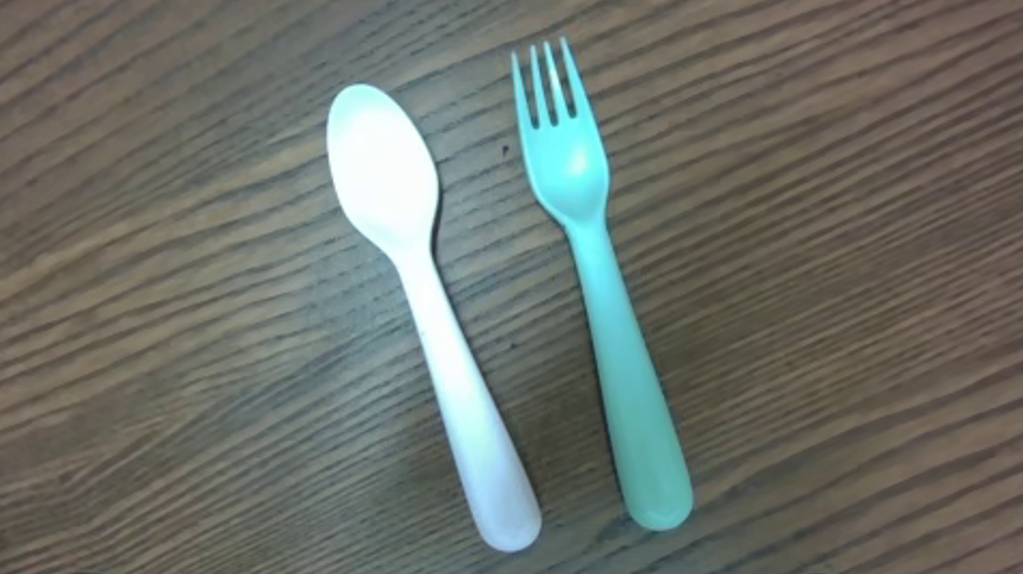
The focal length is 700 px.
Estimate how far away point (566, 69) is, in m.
0.224
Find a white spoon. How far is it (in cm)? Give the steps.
Position in the image: (381, 158)
Edge pixels: (348, 87), (530, 542)
Apparent span = sqrt((530 - 348)**2 + (542 - 87)**2) = 490 px
True span ~ 15.9 cm
Distance from the camera = focal length * true span / apparent span = 700 * 15.9 / 490 = 22.7 cm
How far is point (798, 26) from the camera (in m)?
0.218
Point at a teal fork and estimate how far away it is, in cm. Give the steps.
Position in the image: (562, 140)
Edge pixels: (533, 48), (670, 528)
Apparent span = sqrt((670 - 533)**2 + (528 - 48)**2) = 499 px
True span ~ 16.3 cm
Distance from the camera = focal length * true span / apparent span = 700 * 16.3 / 499 = 22.9 cm
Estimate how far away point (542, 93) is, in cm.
22.3
